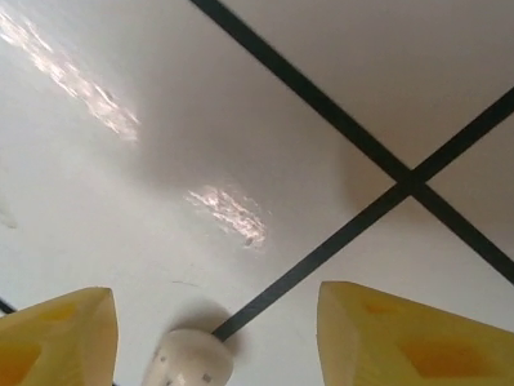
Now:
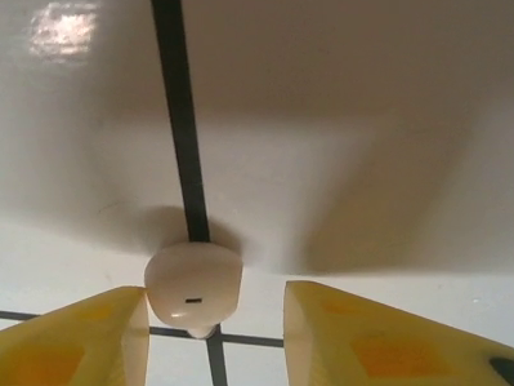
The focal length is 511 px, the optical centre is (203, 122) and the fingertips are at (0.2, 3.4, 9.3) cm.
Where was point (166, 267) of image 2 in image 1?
[193, 344]
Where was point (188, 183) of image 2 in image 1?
[249, 308]
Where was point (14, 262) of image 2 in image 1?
[59, 267]
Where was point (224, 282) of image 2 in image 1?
[221, 377]
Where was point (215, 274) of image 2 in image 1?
[218, 364]
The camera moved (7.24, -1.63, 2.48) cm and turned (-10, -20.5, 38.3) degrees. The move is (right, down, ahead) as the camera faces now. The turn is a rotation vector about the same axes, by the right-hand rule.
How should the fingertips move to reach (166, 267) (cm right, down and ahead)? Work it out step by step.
Same point in image 1: (193, 344)
Lens distortion: small
With the camera's turn undone = (193, 344) rotated by (10, 20.5, -38.3) degrees = (487, 163)
Shift in x = 487 - 166 = 321 px
Pixels from centre = 487 - 203 = 284 px
Depth = (focal length * move right - pixels from centre * move ahead) / shift = (511 * 7.24 - 284 * 2.48) / 321 = (3699.64 - 704.32) / 321 = 2995.32 / 321 = 9.3 cm
Right of the camera = (x - centre x) * depth / focal length = (166 - 203) * 9.3 / 511 = -0.7 cm
Down from the camera = (y - centre y) * depth / focal length = (267 - 122) * 9.3 / 511 = 2.6 cm
From the fingertips = (right, down, depth) - fingertips = (-0.7, 2.6, 9.3) - (0.2, 3.4, 9.3) = (-0.9, -0.8, 0.0) cm
Would closing now pinch that exact spot? yes
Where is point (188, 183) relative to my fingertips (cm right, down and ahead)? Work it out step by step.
Same point in image 1: (249, 308)
Lens distortion: small
With the camera's turn undone = (249, 308) rotated by (10, 20.5, -38.3) degrees = (520, 99)
Shift in x = 520 - 188 = 332 px
Pixels from centre = 520 - 203 = 317 px
Depth = (focal length * move right - pixels from centre * move ahead) / shift = (511 * 7.24 - 317 * 2.48) / 332 = (3699.64 - 786.16) / 332 = 2913.48 / 332 = 8.8 cm
Right of the camera = (x - centre x) * depth / focal length = (188 - 203) * 8.8 / 511 = -0.3 cm
Down from the camera = (y - centre y) * depth / focal length = (183 - 122) * 8.8 / 511 = 1.1 cm
From the fingertips = (right, down, depth) - fingertips = (-0.3, 1.1, 8.8) - (0.2, 3.4, 9.3) = (-0.5, -2.3, -0.5) cm
Would closing now pinch that exact spot? no
